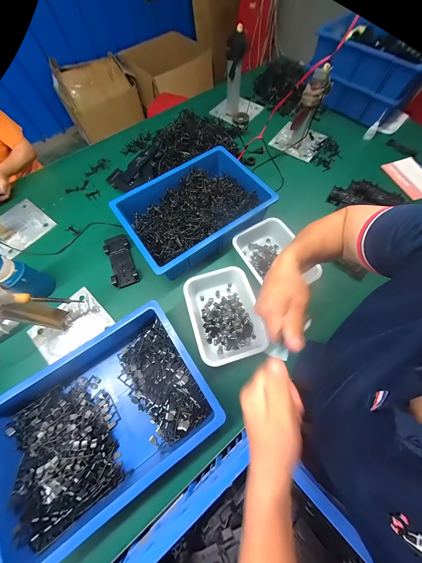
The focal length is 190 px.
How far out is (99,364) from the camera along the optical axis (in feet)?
1.775

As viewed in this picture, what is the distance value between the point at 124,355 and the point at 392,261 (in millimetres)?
598

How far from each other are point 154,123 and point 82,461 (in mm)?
1208

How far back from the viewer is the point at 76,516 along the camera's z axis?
0.388 m

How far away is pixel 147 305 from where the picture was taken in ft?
1.586

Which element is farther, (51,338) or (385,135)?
(385,135)

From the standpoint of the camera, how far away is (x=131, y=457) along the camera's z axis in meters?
0.460

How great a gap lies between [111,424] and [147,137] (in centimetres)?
110.9

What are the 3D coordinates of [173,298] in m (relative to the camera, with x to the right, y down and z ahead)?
(-0.123, 0.054, 0.625)

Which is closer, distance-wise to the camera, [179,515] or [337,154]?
[179,515]

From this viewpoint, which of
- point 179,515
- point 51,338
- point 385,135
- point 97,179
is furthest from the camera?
point 385,135

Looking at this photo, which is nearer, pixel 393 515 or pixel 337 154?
pixel 393 515

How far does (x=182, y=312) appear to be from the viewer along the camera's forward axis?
2.029 feet

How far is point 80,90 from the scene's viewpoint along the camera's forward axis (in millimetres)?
1597

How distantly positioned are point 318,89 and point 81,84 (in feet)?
6.376

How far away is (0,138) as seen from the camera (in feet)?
2.652

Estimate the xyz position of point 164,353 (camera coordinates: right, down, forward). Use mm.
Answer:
(-119, 184, 493)

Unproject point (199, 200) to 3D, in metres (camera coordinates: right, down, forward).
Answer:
(-0.038, -0.262, 0.619)

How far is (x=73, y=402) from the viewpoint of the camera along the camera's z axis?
487 mm

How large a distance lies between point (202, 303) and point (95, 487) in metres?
0.475

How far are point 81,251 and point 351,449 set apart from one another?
32.08 inches

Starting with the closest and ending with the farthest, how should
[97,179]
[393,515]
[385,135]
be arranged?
[393,515] < [97,179] < [385,135]

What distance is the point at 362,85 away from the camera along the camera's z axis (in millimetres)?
787
